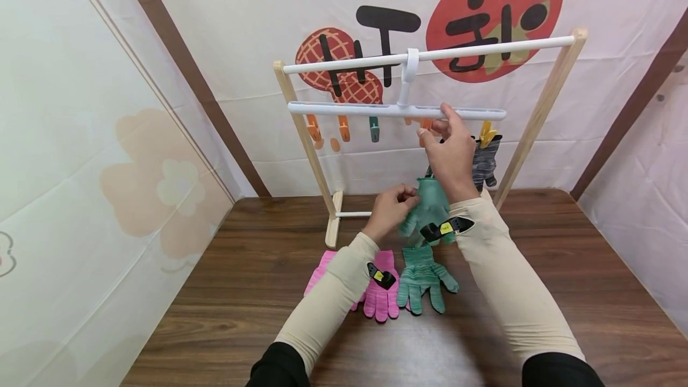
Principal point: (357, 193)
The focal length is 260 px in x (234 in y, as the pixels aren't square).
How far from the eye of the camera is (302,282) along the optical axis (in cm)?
60.9

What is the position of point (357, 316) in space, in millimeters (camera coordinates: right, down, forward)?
(1, 278, 524)

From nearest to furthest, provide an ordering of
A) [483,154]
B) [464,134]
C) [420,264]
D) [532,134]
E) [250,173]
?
[464,134], [532,134], [483,154], [420,264], [250,173]

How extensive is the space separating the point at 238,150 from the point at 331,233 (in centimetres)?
36.6

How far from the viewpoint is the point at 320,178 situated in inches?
23.39

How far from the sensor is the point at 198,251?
0.678 metres

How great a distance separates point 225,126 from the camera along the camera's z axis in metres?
0.655

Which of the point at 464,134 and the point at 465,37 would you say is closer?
the point at 464,134

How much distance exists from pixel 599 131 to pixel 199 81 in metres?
0.932

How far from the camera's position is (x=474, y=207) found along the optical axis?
35.2 cm

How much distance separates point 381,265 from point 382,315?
4.69 inches

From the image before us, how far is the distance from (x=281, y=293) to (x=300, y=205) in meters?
0.316

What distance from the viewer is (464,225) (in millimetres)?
364

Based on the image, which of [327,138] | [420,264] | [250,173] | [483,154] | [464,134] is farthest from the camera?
[250,173]

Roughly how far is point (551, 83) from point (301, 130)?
41.8 cm

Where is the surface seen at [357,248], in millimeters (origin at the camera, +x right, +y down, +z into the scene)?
(1, 97, 413)

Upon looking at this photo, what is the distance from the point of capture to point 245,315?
0.558m

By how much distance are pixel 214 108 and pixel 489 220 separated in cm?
64.8

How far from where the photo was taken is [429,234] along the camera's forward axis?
0.393 meters

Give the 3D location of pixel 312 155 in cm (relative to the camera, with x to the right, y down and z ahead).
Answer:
(-9.3, -8.9, 54.1)

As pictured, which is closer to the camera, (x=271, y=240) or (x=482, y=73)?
(x=482, y=73)

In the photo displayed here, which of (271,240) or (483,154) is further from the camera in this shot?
(271,240)

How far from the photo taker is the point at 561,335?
29.1 centimetres
